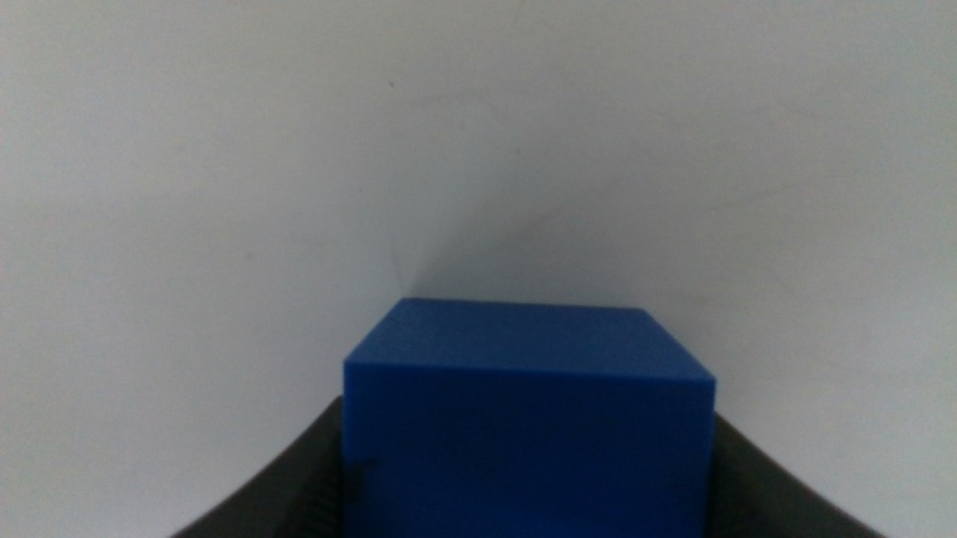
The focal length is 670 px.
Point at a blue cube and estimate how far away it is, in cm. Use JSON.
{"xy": [524, 419], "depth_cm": 9.4}
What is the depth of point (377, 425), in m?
0.095
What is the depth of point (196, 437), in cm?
15.1
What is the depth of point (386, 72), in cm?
14.0
